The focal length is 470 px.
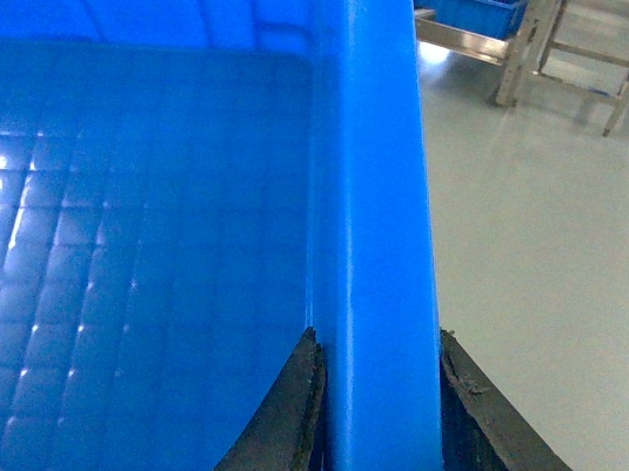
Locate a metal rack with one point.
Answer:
(603, 27)

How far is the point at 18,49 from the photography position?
282mm

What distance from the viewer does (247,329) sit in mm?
221

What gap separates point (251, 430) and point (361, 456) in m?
0.017

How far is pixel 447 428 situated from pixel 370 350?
17mm

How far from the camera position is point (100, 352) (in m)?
0.217

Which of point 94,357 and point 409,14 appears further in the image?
point 94,357

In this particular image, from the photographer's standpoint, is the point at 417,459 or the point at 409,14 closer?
the point at 417,459

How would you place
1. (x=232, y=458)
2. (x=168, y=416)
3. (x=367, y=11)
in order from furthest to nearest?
1. (x=168, y=416)
2. (x=367, y=11)
3. (x=232, y=458)

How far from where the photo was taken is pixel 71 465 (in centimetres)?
19.8

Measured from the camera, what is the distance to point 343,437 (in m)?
0.069

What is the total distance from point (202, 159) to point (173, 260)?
58mm

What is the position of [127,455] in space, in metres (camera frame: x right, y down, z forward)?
(-0.079, 0.093, 0.202)

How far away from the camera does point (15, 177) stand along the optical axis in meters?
0.254

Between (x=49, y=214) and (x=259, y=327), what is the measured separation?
0.410 feet

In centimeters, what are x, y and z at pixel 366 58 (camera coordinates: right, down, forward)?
(1.0, -3.5, 9.2)

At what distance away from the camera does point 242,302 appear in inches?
8.88

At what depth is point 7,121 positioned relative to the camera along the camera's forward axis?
0.264m
